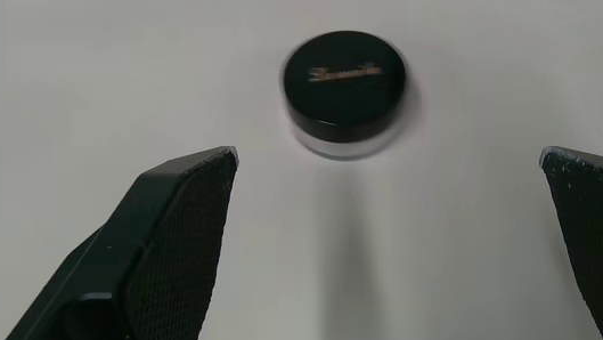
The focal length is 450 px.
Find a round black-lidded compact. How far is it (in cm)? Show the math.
Location: (344, 79)
Endpoints: (344, 31), (344, 158)
Size in pixels = 158 - 31 = 127 px
Physical size: about 5.6 cm
Distance = focal length * physical size / size in pixels = 450 * 5.6 / 127 = 19.8 cm
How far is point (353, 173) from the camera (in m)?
0.18
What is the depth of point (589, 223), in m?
0.08
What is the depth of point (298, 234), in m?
0.17
